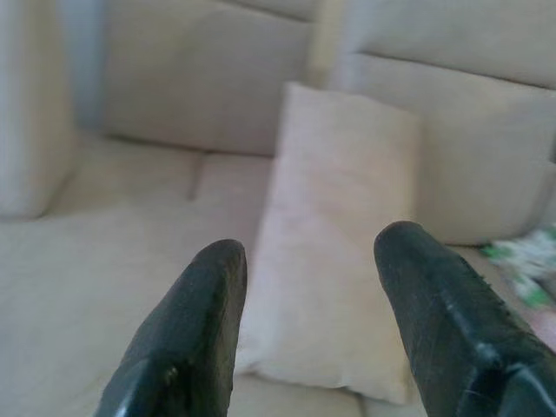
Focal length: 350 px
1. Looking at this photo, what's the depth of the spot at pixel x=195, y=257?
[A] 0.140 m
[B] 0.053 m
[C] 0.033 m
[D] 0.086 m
[D] 0.086 m
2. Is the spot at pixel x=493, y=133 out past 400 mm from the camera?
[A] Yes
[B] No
[A] Yes
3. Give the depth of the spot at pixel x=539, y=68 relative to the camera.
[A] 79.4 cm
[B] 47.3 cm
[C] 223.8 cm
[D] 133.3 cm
[A] 79.4 cm
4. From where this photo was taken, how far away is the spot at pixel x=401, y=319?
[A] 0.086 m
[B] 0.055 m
[A] 0.086 m
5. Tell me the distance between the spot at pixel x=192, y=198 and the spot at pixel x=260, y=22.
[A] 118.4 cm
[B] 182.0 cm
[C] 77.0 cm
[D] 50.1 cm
[D] 50.1 cm
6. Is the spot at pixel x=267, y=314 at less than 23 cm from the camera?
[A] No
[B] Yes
[A] No
